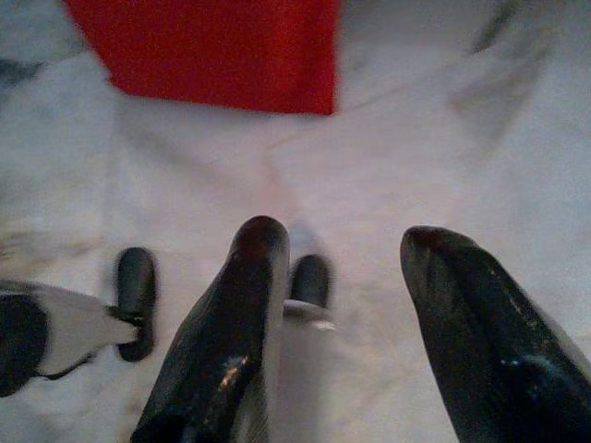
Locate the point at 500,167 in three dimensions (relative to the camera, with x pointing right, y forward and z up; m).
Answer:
(0.339, 0.612, 0.084)

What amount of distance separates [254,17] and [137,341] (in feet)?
1.651

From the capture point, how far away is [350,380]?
24.28 inches

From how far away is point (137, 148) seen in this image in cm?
66.8

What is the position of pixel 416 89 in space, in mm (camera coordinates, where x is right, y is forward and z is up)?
(203, 624, 216)

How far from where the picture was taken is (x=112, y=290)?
67.3cm

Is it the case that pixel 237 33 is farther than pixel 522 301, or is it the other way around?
pixel 237 33

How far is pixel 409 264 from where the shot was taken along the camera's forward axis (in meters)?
0.099

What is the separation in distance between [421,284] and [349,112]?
0.576m

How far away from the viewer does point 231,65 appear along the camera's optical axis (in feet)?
1.722

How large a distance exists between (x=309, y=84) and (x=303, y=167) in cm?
13.5

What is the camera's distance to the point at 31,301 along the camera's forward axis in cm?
34.4

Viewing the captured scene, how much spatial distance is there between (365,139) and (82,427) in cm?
72.5

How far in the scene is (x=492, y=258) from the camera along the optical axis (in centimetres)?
7.5

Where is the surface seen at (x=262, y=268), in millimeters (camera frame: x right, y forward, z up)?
(-6, 72, -10)

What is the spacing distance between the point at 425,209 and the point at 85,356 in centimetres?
52.6

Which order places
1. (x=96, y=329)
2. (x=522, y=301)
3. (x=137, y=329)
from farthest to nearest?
1. (x=137, y=329)
2. (x=96, y=329)
3. (x=522, y=301)

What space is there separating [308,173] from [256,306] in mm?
580

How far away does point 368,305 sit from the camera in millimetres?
618

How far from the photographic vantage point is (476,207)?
0.613 m

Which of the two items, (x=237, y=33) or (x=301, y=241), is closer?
(x=237, y=33)

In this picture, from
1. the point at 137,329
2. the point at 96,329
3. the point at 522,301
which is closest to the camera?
the point at 522,301

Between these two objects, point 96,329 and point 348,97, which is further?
point 348,97
